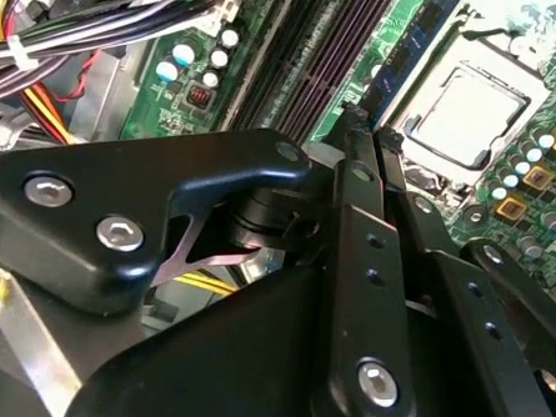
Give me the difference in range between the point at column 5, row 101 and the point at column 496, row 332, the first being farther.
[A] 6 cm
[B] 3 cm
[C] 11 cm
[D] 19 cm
[C]
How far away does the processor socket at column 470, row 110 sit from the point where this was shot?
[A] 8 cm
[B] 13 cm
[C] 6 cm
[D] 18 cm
[D]
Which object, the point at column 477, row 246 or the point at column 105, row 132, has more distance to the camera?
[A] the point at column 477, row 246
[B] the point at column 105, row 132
[B]
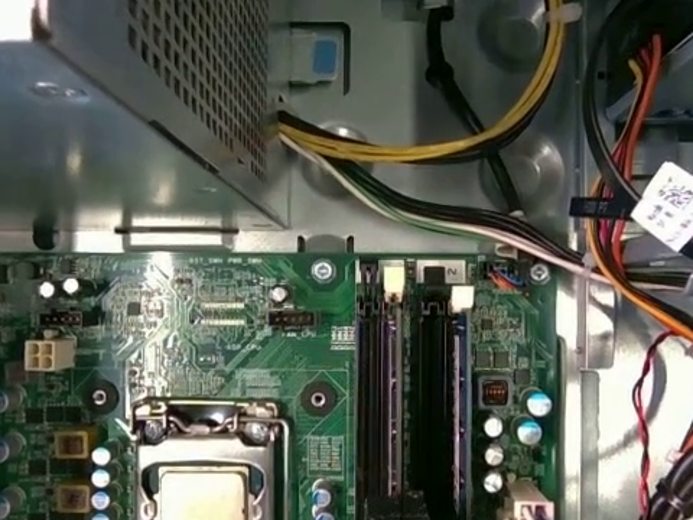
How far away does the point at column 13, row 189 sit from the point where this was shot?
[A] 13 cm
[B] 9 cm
[A]
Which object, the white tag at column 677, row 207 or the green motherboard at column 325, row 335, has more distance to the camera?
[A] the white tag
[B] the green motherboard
[B]
